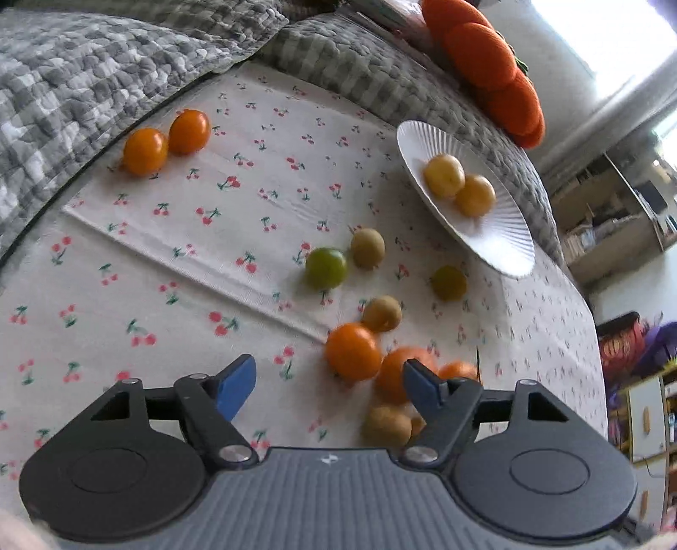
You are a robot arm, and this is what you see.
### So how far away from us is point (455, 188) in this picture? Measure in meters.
0.302 meters from the camera.

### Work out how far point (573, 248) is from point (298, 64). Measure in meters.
Roughly 2.125 meters.

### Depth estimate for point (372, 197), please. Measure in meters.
I'd say 0.280 meters.

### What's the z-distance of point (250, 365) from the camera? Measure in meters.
0.132 meters.

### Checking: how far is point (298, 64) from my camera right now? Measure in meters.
I'd estimate 0.307 meters.

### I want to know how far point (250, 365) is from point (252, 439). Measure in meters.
I get 0.047 meters.

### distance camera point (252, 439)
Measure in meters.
Its depth is about 0.147 meters.

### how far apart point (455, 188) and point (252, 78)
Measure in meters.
It comes to 0.254 meters.

